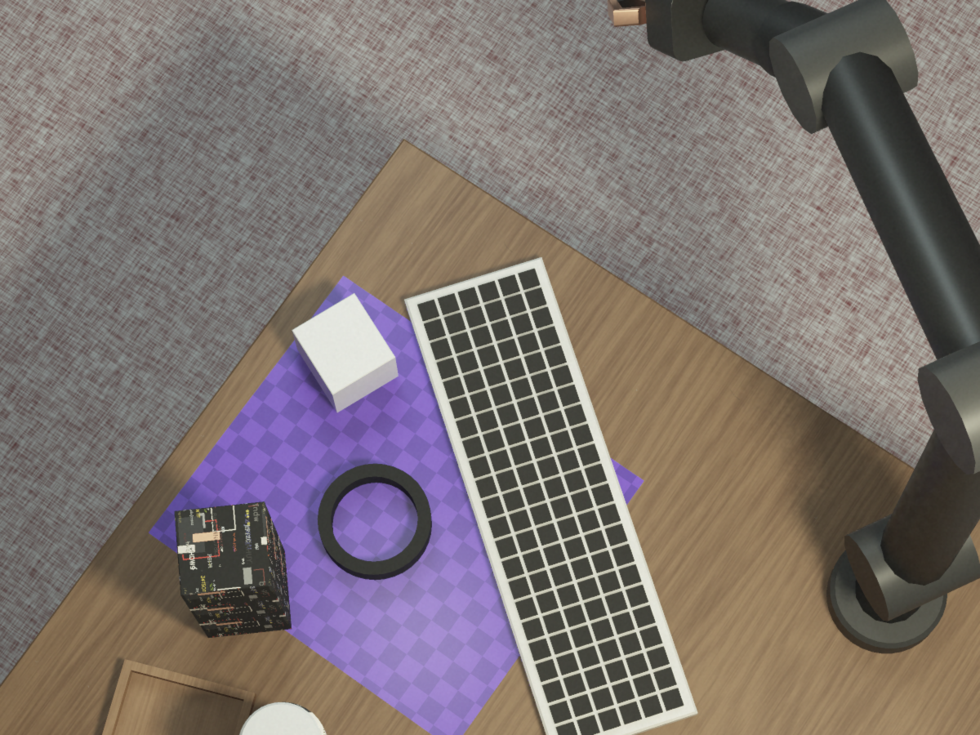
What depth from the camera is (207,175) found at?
311.9 cm

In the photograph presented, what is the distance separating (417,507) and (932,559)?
497 mm

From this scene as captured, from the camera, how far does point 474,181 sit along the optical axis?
10.214 feet

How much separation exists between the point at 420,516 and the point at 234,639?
194 millimetres

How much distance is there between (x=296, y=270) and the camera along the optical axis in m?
3.09

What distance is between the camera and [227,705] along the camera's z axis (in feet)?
7.62

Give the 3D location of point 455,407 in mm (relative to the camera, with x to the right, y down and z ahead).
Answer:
(-31, 36, 2378)

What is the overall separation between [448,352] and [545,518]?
17.4cm

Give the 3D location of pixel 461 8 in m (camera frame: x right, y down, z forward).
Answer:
(-0.033, -0.425, 3.172)

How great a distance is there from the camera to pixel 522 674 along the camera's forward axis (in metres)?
2.33

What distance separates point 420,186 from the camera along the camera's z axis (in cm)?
245.3

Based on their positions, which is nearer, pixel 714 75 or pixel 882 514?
pixel 882 514

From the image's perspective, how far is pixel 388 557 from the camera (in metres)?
2.36

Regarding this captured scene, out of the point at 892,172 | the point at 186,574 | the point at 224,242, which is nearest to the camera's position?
the point at 892,172

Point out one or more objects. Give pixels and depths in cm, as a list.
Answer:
- box (345, 353): 234.5 cm

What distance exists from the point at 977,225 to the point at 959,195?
42 millimetres

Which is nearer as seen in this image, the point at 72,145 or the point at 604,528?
the point at 604,528

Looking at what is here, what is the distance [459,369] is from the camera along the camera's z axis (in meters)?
2.39
